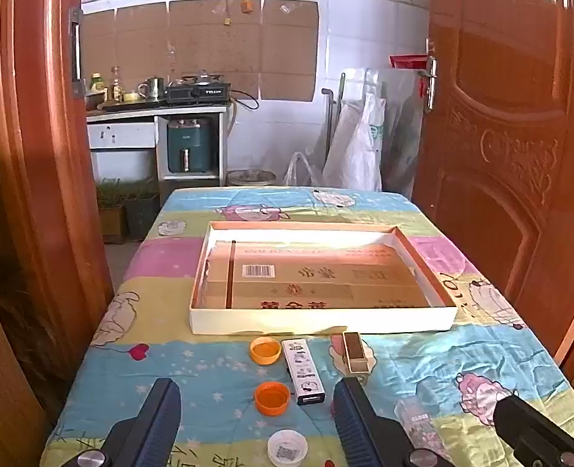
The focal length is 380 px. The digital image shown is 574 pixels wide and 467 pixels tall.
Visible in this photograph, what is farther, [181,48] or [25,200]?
[181,48]

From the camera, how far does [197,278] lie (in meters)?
0.430

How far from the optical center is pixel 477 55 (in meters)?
0.863

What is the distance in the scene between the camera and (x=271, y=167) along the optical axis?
7.707 ft

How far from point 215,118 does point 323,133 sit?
74.2cm

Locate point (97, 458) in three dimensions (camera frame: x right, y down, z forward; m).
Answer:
(-0.042, 0.049, 0.065)

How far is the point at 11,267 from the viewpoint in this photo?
0.266 m

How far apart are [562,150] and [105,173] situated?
2210 mm

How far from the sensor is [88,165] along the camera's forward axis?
1.209 ft

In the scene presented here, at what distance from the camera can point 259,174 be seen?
223.9cm

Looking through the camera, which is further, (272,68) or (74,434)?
(272,68)

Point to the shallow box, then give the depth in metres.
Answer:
[323, 321], 0.382 metres

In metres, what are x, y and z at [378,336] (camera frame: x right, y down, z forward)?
(0.101, 0.110, 0.390)

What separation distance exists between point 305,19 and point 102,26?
1.247 meters

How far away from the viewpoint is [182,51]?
6.668 feet

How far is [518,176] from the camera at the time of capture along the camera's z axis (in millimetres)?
760

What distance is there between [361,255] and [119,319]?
0.351 m

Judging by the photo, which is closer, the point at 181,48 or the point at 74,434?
the point at 74,434
